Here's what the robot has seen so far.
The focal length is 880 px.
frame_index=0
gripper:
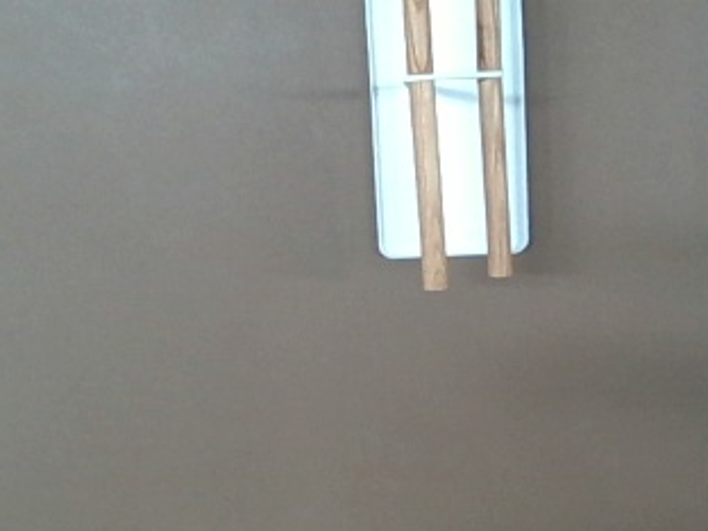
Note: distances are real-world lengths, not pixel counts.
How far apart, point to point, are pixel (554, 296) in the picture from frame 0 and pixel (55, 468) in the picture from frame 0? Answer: 399 mm
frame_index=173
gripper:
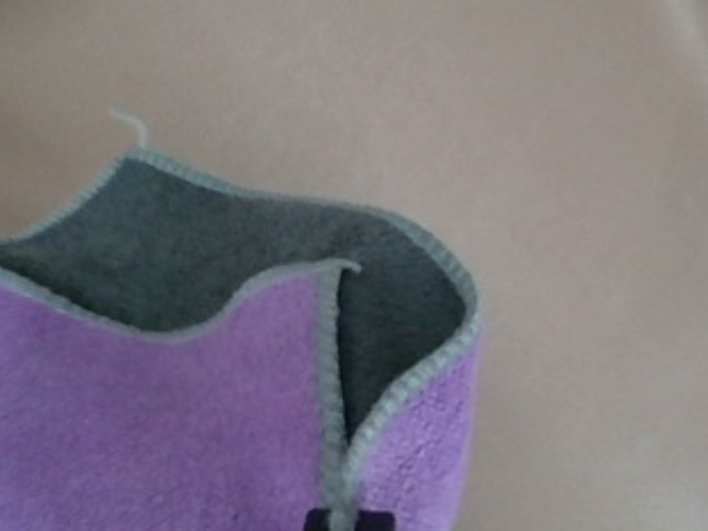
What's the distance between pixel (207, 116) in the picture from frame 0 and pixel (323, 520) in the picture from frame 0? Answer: 312 mm
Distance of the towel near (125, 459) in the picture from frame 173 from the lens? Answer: 190 mm
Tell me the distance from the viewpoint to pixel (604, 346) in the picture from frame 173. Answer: 528 mm
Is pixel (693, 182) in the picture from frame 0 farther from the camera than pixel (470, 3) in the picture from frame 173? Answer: yes
